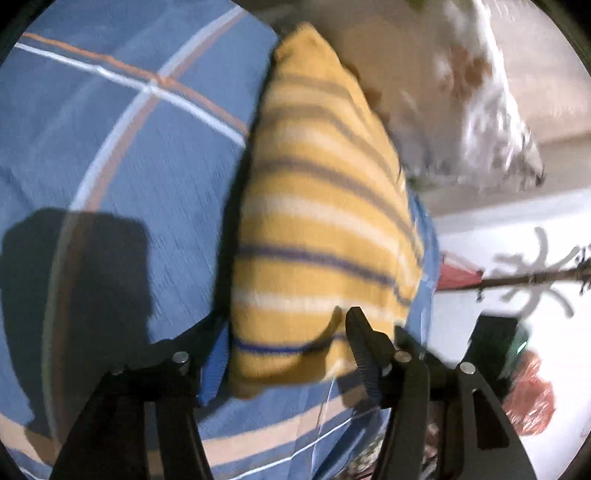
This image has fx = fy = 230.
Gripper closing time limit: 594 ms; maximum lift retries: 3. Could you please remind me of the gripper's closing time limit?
594 ms
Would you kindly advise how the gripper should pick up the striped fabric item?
Pinch a fold gently and lift slowly
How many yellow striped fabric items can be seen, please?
One
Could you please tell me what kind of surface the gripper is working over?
A blue fabric with crossing stripes
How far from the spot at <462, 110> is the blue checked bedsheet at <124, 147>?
33.3 cm
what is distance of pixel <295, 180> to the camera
10.6 cm
